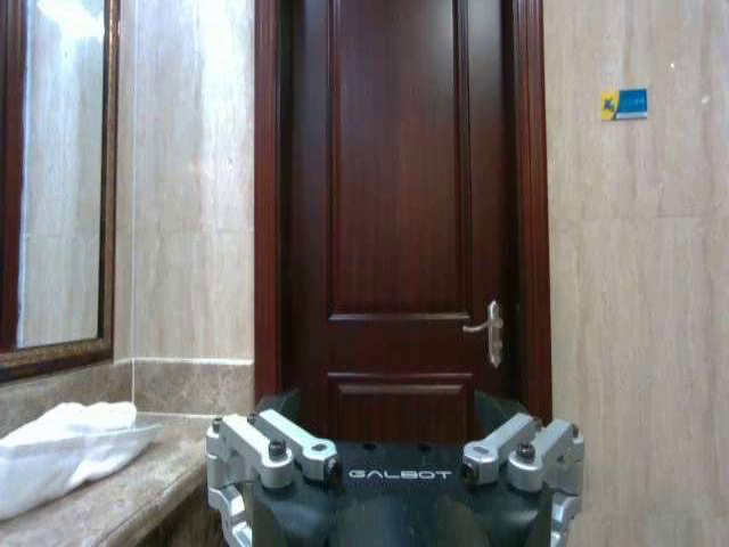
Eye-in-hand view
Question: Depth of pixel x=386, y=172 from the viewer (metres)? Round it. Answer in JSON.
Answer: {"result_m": 1.16}

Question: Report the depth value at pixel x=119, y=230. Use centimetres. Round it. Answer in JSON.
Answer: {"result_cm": 108}

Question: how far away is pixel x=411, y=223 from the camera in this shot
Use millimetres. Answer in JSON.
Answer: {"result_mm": 1149}

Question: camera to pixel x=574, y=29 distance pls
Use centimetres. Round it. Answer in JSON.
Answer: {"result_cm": 103}

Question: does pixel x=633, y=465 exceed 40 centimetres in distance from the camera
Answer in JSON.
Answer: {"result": true}

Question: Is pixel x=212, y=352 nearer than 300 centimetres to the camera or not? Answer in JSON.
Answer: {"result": true}

